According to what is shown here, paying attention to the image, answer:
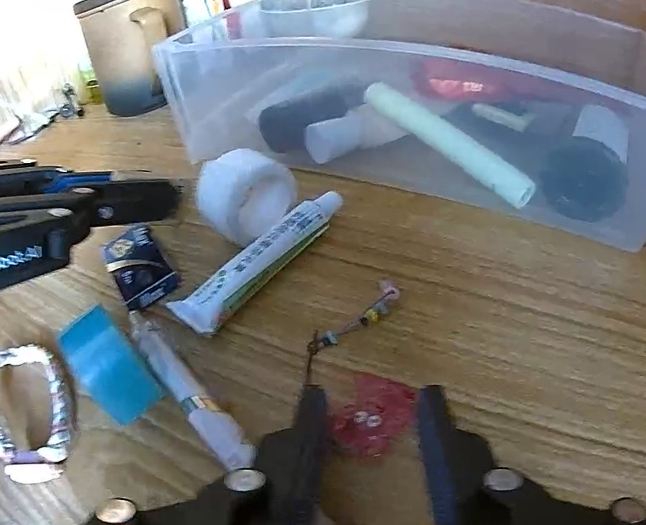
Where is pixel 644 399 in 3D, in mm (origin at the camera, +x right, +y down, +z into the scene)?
(110, 46, 111)

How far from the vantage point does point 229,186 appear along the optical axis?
161 millimetres

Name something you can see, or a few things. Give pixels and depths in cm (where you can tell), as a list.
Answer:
- dark packet (141,265): 17.8 cm
- bead charm (355,323): 15.1 cm
- pen (188,389): 12.8 cm
- small pink clip (372,421): 12.4 cm
- bracelet (24,409)
- bin (639,168): 12.9 cm

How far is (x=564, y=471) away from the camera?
0.10m

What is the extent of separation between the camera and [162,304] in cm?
17.0

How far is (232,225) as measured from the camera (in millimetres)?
167

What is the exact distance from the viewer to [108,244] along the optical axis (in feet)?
0.64

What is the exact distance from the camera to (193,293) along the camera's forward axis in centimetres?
15.8

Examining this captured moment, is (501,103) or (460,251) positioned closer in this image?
(501,103)

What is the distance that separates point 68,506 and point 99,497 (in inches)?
0.58

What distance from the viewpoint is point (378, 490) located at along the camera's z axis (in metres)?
0.11

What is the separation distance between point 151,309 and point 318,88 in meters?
0.12

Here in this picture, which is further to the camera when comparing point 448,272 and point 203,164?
point 203,164

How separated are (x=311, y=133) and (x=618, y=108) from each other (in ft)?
0.45

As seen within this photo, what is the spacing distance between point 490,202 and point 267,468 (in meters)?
0.15

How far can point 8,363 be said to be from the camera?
149 mm

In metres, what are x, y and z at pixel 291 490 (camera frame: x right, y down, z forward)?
(-0.006, 0.041, 0.069)

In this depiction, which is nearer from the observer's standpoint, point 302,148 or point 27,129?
point 302,148
